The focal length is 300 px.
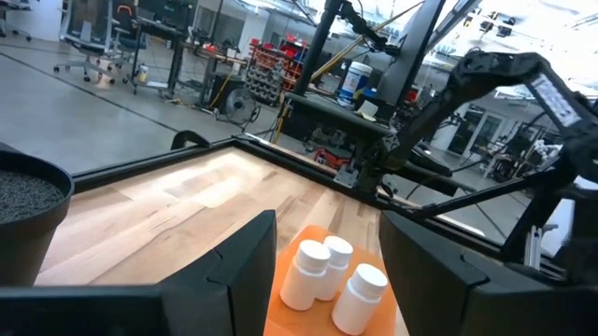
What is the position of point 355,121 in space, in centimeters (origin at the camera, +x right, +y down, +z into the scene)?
(18.9, -17.2, 106.2)

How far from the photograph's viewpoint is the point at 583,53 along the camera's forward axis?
13.233 feet

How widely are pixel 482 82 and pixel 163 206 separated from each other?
571mm

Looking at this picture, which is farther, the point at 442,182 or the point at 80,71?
the point at 80,71

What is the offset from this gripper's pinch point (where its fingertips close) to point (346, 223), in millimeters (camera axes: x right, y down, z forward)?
(77, 84, 486)

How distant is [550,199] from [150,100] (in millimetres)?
4234

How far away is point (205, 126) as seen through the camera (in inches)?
142.55

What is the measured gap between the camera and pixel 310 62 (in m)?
1.004

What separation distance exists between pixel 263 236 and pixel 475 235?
77.4 centimetres

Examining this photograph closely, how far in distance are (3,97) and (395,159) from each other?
3.342 m

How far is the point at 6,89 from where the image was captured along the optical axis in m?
2.717

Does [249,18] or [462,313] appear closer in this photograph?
[462,313]

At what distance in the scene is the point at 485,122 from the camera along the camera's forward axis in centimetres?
423.5

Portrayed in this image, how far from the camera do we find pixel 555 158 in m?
0.586

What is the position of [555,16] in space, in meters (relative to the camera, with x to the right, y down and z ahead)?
(3.390, -2.067, 4.002)

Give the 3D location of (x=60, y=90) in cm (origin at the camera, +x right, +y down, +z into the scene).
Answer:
(-254.5, -85.3, 315.4)

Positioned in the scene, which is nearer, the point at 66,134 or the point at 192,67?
the point at 66,134

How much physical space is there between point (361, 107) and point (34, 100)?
3.013m

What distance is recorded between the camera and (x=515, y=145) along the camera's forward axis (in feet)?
12.803

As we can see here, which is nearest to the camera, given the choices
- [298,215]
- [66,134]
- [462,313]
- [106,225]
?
[462,313]

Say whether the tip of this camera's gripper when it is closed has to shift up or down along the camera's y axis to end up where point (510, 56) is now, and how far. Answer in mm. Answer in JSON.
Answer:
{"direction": "up", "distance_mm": 208}

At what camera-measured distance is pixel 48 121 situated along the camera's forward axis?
7.765 feet

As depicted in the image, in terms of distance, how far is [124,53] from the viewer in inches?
162.70

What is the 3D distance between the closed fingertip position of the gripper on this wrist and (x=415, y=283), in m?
0.038

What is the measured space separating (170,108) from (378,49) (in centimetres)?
326.2

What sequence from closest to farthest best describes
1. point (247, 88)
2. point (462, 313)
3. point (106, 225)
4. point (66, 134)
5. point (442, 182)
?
point (462, 313) → point (106, 225) → point (442, 182) → point (66, 134) → point (247, 88)

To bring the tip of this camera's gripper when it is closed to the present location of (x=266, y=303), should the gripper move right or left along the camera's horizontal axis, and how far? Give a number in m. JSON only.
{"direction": "left", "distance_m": 0.020}
